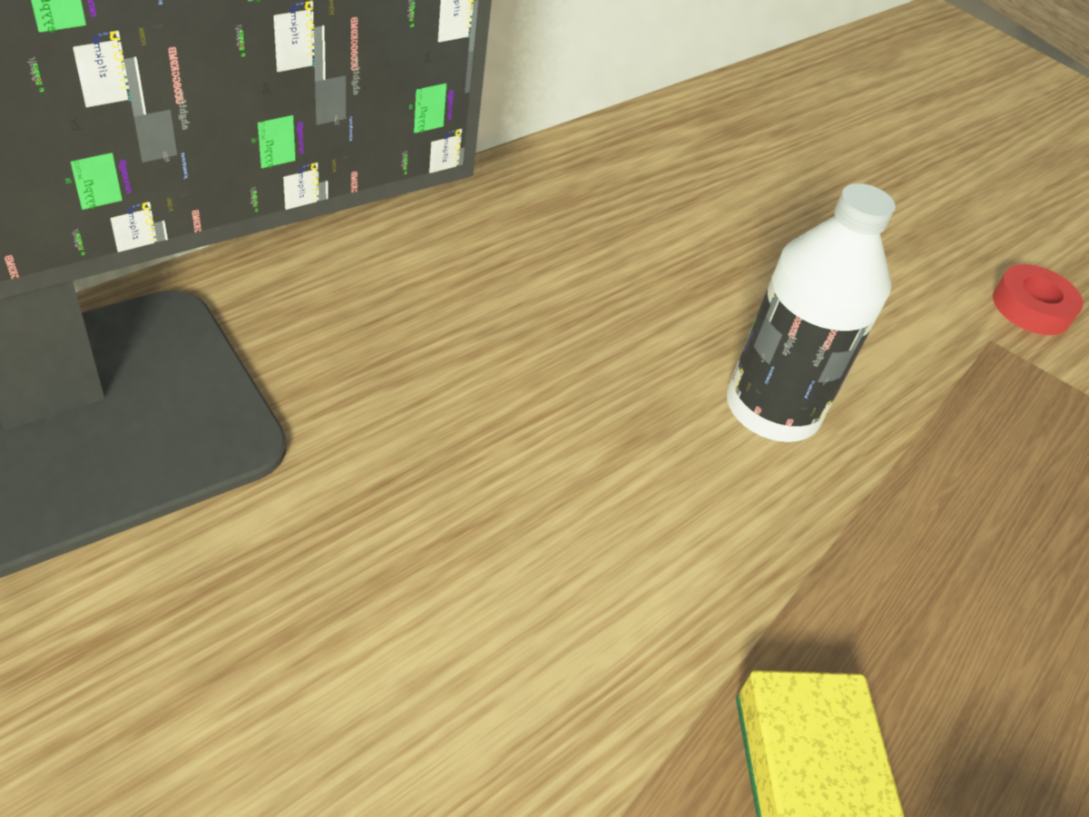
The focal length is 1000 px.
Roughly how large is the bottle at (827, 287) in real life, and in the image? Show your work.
Actual span ≈ 17.5 cm
Edge pixels: (755, 432), (878, 188)
Apparent span = √((878 - 755)² + (432 - 188)²) = 273 px
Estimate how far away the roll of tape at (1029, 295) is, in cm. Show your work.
Actual span ≈ 6.1 cm
Edge pixels: (1002, 278), (1072, 321)
Apparent span = √((1072 - 1002)² + (321 - 278)²) = 82 px
Depth = focal length × actual span / apparent span = 1000 × 6.1 / 82 = 74.4 cm
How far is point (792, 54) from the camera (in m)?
1.032
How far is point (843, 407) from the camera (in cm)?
68.8
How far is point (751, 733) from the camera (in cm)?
49.8
